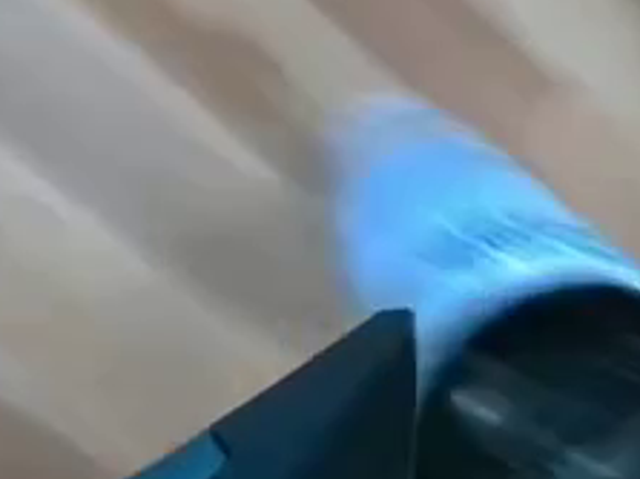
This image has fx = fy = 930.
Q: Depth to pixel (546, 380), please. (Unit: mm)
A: 144 millimetres
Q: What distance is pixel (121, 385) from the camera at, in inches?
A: 12.0 inches
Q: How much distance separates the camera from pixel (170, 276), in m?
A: 0.297 metres
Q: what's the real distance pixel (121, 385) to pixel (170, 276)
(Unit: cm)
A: 3.7 centimetres
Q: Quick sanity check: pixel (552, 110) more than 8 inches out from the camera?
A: yes
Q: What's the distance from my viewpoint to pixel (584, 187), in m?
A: 0.301 metres
